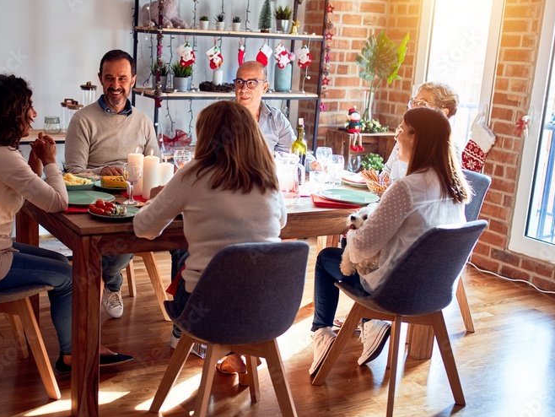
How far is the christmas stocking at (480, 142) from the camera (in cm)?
472.7
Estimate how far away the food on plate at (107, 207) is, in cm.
273.4
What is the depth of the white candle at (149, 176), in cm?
301.4
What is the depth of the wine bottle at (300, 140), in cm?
351.2
